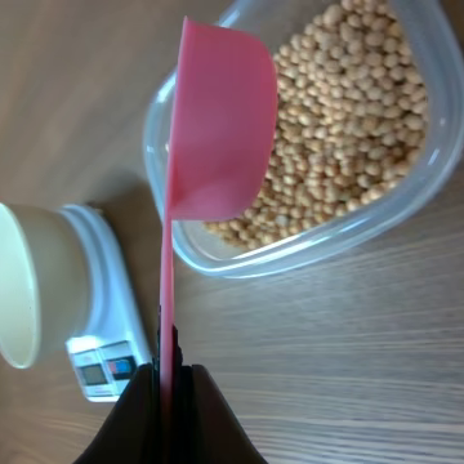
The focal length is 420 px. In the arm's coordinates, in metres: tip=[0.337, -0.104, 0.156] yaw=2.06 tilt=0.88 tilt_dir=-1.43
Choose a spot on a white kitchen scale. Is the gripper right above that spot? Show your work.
White kitchen scale: pixel (107, 352)
Spot straight below the gripper: (432, 265)
Gap right in the picture ~ -0.289 m
Gap up in the picture ~ -0.147 m
Picture right, in the arm's axes = (cos(yaw), sin(yaw)) = (cos(2.06), sin(2.06)) = (-0.470, 0.883)
Picture up, in the arm's axes = (-sin(yaw), cos(yaw)) = (-0.883, -0.470)
Move = gap right * picture right + gap up * picture up = -0.289 * (-0.470, 0.883) + (-0.147) * (-0.883, -0.470) = (0.266, -0.186) m
Target = tip + move = (0.337, -0.104) + (0.266, -0.186) = (0.603, -0.290) m
Distance to move = sqrt(0.266**2 + (-0.186)**2) = 0.325 m
Lined up (within 0.02 m)? 0.325 >= 0.02, so no
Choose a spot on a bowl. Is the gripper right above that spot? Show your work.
Bowl: pixel (268, 263)
Spot straight below the gripper: (432, 265)
Gap right in the picture ~ -0.048 m
Gap up in the picture ~ 0.003 m
Picture right, in the arm's axes = (cos(yaw), sin(yaw)) = (cos(2.06), sin(2.06)) = (-0.470, 0.883)
Picture up, in the arm's axes = (-sin(yaw), cos(yaw)) = (-0.883, -0.470)
Move = gap right * picture right + gap up * picture up = -0.048 * (-0.470, 0.883) + 0.003 * (-0.883, -0.470) = (0.020, -0.044) m
Target = tip + move = (0.337, -0.104) + (0.020, -0.044) = (0.357, -0.148) m
Distance to move = sqrt(0.020**2 + (-0.044)**2) = 0.048 m
Lined up (within 0.02 m)? 0.048 >= 0.02, so no
